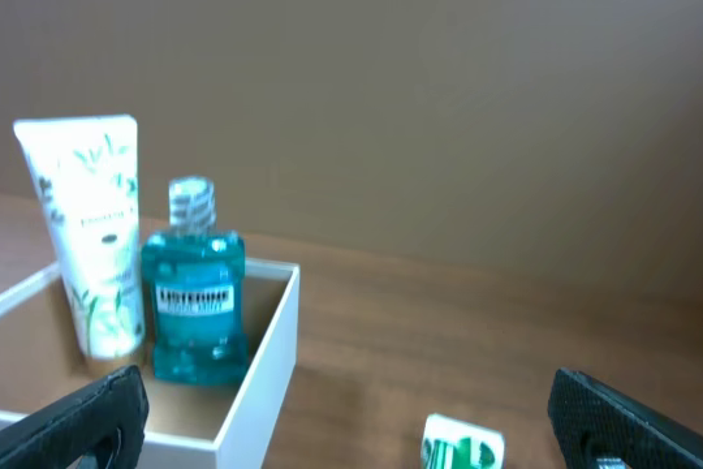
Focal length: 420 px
Question: Shove the bottle at pixel x=194, y=254 toward the white Pantene tube: does it go left or right in this picture?
Answer: left

Question: To make the bottle at pixel x=194, y=254 bump the white Pantene tube by a sideways shove, should the shove go rightward or leftward, as the camera sees it?
Answer: leftward

Question: Once the picture is rotated 180 degrees, which would have the smaller top-origin y pixel value, the white Pantene tube or the bottle at pixel x=194, y=254?
Answer: the bottle

Question: To group a napkin with the box at pixel x=14, y=357, which side of the photo, right or left, should it be placed on?
Answer: left

Question: To tow the box at pixel x=14, y=357 closer to the centre of the photo, which side of it should the rope be tied to, right or left?
Answer: right

